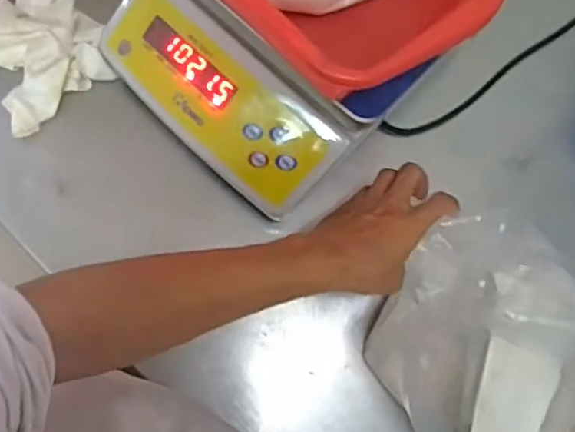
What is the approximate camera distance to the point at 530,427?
0.522m

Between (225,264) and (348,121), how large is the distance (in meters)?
0.163

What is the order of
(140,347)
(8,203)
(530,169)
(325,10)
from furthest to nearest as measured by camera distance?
(530,169) > (8,203) > (325,10) > (140,347)

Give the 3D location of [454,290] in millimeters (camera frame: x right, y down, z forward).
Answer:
(136, 60, 546)

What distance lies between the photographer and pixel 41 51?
555 mm

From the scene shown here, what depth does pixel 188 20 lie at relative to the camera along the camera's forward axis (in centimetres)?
52.9

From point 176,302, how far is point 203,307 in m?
0.019

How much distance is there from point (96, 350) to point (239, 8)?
12.02 inches

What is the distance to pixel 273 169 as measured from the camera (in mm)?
544

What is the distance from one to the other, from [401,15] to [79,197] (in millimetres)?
340

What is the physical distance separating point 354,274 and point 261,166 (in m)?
0.129

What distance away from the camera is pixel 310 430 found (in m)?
0.562

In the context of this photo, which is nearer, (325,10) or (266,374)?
(325,10)

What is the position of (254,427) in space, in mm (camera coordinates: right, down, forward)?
(-33, 187, 564)

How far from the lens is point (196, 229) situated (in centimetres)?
60.1

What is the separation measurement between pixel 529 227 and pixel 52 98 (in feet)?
1.484

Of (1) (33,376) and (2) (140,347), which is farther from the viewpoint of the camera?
(2) (140,347)

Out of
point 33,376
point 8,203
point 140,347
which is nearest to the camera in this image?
point 33,376

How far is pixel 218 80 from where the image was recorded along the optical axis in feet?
1.769

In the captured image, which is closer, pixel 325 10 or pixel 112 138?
pixel 325 10

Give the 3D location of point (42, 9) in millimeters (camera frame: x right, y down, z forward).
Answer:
(-252, -213, 578)

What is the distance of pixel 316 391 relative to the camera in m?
0.568

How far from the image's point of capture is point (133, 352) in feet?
1.257
